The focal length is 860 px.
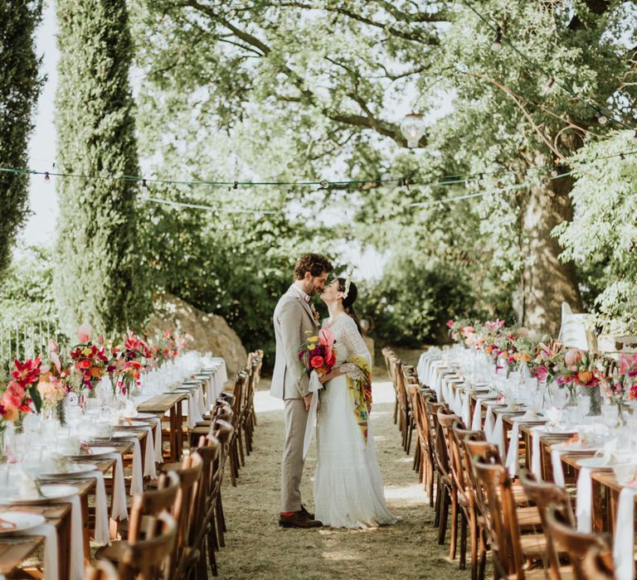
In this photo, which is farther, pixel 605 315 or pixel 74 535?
pixel 605 315

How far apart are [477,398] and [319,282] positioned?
191 centimetres

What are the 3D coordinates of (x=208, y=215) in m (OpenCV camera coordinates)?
(-2.33, -1.57, 18.33)

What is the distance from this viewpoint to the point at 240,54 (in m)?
18.8

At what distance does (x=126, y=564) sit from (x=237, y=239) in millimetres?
16179

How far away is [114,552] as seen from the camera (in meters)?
4.01

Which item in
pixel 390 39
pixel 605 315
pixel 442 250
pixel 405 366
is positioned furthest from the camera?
pixel 442 250

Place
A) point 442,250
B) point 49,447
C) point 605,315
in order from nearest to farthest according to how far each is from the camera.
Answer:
point 49,447
point 605,315
point 442,250

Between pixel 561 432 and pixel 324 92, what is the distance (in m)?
13.2

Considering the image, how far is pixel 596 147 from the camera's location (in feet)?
40.2

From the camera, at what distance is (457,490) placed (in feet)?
17.2

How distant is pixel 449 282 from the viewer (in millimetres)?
20812

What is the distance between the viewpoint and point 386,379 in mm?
18078

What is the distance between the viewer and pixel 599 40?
1352 cm

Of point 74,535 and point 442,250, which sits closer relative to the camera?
point 74,535

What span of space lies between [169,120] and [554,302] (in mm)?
9084

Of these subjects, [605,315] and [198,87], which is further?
[198,87]

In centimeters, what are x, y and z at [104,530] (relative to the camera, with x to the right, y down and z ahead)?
(-111, 125, 447)

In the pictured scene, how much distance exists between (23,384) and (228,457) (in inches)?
203

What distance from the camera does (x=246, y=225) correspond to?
18.5 meters

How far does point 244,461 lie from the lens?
29.9 ft

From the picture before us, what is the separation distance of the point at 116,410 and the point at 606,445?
11.0 ft

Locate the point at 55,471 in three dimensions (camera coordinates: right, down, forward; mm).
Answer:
(-1292, 892, 4254)
